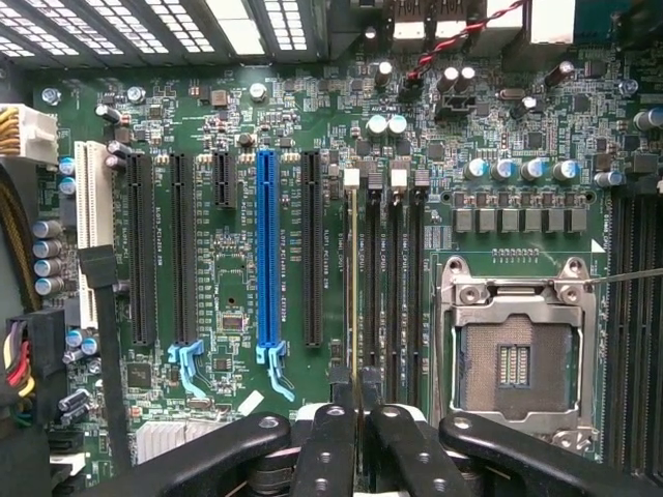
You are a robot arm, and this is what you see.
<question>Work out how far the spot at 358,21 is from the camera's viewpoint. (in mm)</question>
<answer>173</answer>
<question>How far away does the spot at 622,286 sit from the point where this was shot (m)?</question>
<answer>0.188</answer>
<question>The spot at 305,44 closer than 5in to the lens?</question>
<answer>No.</answer>
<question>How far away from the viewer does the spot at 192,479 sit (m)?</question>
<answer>0.079</answer>
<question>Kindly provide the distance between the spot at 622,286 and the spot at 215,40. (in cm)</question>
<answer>21.2</answer>
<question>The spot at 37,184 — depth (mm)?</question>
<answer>197</answer>
